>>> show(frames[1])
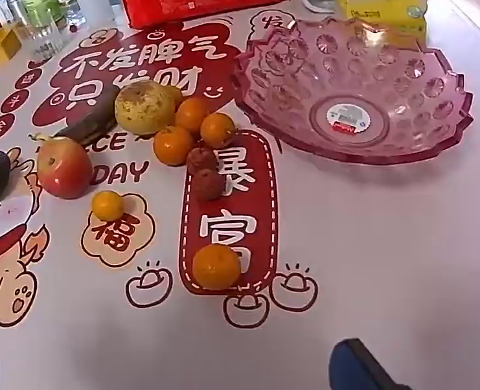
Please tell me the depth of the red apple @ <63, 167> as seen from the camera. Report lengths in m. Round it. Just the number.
0.40

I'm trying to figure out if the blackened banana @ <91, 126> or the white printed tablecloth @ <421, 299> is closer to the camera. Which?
white printed tablecloth

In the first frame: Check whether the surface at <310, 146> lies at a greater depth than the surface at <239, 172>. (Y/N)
N.

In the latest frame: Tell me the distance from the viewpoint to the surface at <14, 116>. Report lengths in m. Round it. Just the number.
0.56

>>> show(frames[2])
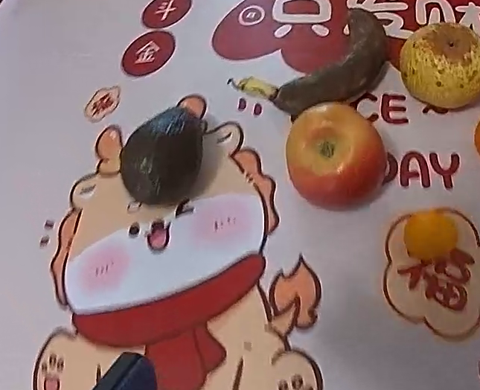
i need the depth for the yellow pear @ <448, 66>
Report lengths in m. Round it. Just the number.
0.29

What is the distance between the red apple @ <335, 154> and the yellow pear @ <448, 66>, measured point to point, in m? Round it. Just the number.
0.11

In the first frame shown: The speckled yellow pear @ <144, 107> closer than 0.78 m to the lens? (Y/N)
Y.

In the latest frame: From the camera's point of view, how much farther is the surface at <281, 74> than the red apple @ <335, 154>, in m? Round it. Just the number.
0.11

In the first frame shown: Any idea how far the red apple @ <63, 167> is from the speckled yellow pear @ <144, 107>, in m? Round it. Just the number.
0.11

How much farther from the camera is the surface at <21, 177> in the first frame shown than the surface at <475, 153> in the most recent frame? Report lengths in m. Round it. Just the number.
0.15

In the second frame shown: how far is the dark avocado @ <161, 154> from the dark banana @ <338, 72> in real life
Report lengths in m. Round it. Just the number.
0.15

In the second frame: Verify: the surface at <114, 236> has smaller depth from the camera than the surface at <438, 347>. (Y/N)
N.

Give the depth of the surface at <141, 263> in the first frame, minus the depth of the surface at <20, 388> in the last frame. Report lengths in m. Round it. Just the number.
0.07

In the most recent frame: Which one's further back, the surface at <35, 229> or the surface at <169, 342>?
surface at <35, 229>

